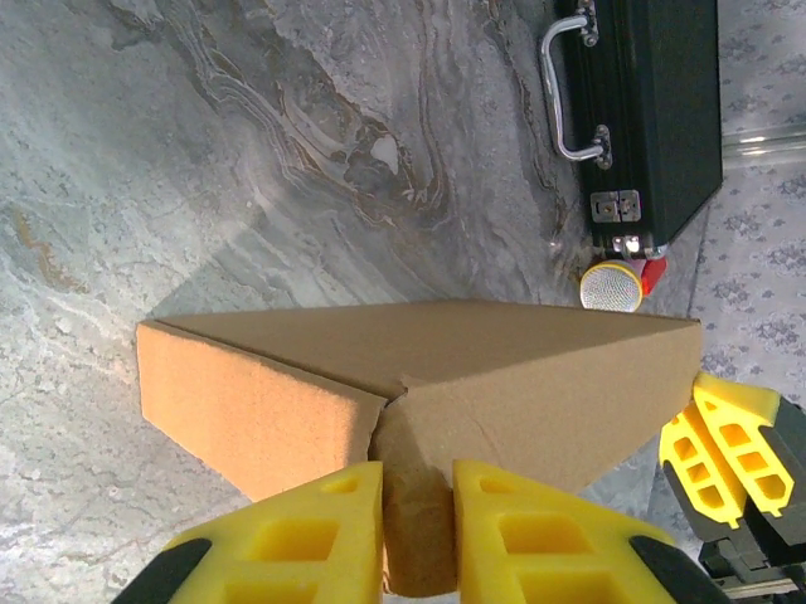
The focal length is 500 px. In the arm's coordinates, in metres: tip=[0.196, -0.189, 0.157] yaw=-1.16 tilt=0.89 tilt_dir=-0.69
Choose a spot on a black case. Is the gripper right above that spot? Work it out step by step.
Black case: pixel (642, 66)
Spot straight below the gripper: (315, 446)
Offset right in the image ≈ 0.327 m
Offset up in the image ≈ 0.186 m
Image right, in the arm's axes = (cos(yaw), sin(yaw)) = (cos(-1.16), sin(-1.16)) = (0.399, -0.917)
Image up, in the arm's axes = (-sin(yaw), cos(yaw)) = (0.917, 0.399)
Move = offset right × image right + offset up × image up = 0.327 × (0.399, -0.917) + 0.186 × (0.917, 0.399) = (0.301, -0.226) m
Target = tip + move = (0.196, -0.189) + (0.301, -0.226) = (0.497, -0.415) m
Length of the move = √(0.301² + (-0.226)²) = 0.376 m
Lined up (within 0.02 m)? 0.376 ≥ 0.02, so no
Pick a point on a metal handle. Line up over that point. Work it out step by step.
Metal handle: pixel (583, 22)
Spot straight below the gripper: (315, 446)
Offset right in the image ≈ 0.297 m
Offset up in the image ≈ 0.218 m
Image right, in the arm's axes = (cos(yaw), sin(yaw)) = (cos(-1.16), sin(-1.16)) = (0.399, -0.917)
Image up, in the arm's axes = (-sin(yaw), cos(yaw)) = (0.917, 0.399)
Move = offset right × image right + offset up × image up = 0.297 × (0.399, -0.917) + 0.218 × (0.917, 0.399) = (0.318, -0.185) m
Target = tip + move = (0.196, -0.189) + (0.318, -0.185) = (0.514, -0.374) m
Length of the move = √(0.318² + (-0.185)²) = 0.368 m
Lined up to begin with (within 0.02 m)? 0.368 ≥ 0.02, so no
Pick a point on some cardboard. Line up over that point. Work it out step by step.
Cardboard: pixel (547, 393)
Spot straight below the gripper: (315, 446)
Offset right in the image ≈ 0.053 m
Offset up in the image ≈ 0.007 m
Image right, in the arm's axes = (cos(yaw), sin(yaw)) = (cos(-1.16), sin(-1.16)) = (0.399, -0.917)
Image up, in the arm's axes = (-sin(yaw), cos(yaw)) = (0.917, 0.399)
Move = offset right × image right + offset up × image up = 0.053 × (0.399, -0.917) + 0.007 × (0.917, 0.399) = (0.028, -0.046) m
Target = tip + move = (0.196, -0.189) + (0.028, -0.046) = (0.224, -0.235) m
Length of the move = √(0.028² + (-0.046)²) = 0.054 m
Lined up to begin with (within 0.02 m)? 0.054 ≥ 0.02, so no
